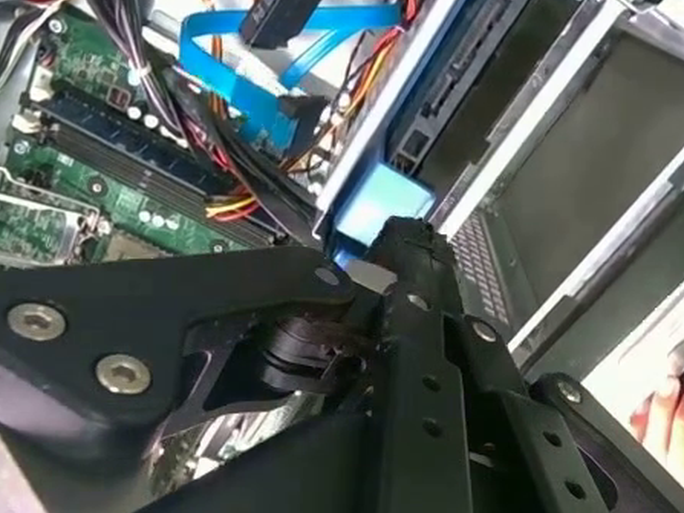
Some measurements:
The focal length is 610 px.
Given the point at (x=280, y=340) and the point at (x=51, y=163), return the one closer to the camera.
The point at (x=280, y=340)
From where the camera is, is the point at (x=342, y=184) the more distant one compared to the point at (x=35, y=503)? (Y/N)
Y
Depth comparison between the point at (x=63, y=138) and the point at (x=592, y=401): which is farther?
The point at (x=63, y=138)
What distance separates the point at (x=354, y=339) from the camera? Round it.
About 0.11 m
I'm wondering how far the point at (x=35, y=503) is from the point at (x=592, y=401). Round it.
About 0.10 m
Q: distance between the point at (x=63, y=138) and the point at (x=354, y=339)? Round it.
About 0.27 m
